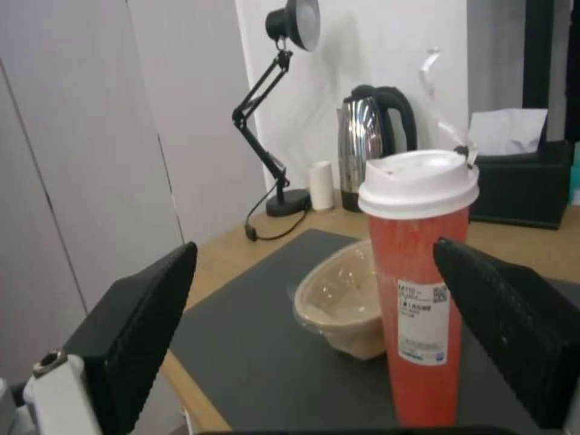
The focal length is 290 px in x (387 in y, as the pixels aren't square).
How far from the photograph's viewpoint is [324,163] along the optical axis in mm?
838

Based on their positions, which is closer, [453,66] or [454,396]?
[454,396]

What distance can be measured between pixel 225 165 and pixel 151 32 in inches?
18.64

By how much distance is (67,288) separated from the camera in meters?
1.11

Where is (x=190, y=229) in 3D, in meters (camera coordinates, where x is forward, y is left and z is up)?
(1.290, 0.445, -0.042)

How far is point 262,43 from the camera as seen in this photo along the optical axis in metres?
1.16

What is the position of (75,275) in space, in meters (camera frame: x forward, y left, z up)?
(1.116, 0.827, -0.168)

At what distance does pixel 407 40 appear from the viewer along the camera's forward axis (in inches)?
28.71

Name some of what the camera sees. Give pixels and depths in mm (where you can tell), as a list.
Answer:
- beige pulp bowl (342, 312)
- white lid (419, 187): 200 mm

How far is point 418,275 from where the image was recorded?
217mm

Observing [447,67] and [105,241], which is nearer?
[447,67]

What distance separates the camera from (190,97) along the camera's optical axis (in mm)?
1209

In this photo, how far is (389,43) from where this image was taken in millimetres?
764

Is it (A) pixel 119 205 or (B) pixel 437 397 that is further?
(A) pixel 119 205

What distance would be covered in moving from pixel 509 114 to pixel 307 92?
617 mm

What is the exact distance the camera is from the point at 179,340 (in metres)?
0.48

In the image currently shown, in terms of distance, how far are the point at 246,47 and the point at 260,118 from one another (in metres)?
0.23

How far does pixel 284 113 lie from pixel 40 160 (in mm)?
879
